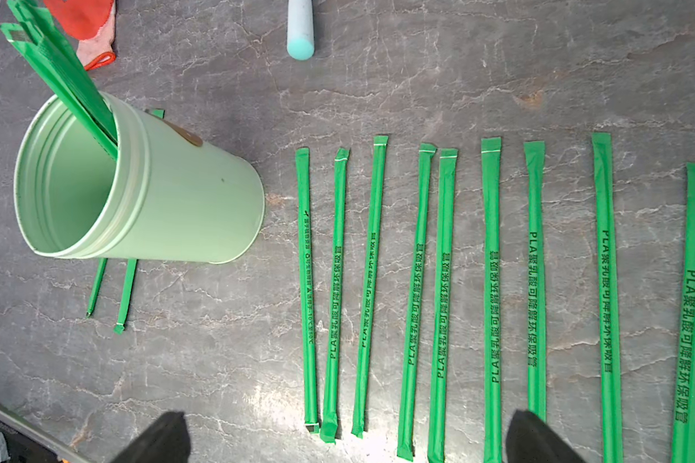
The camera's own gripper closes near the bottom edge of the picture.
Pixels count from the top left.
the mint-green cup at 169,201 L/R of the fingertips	left
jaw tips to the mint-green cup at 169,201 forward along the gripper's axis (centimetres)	17.6
